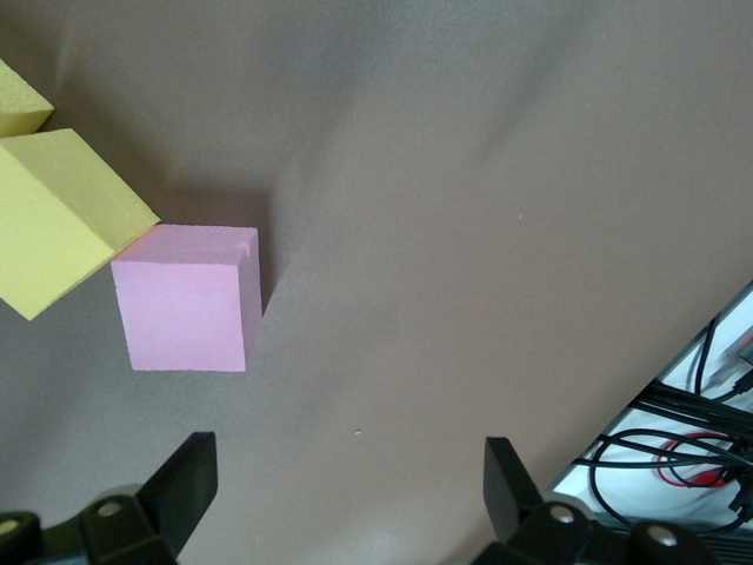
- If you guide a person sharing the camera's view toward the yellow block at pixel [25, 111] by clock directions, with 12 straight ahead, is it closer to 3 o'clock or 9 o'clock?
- 9 o'clock
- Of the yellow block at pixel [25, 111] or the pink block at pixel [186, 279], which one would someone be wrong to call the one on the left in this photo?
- the pink block
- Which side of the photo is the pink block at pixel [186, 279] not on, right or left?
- right
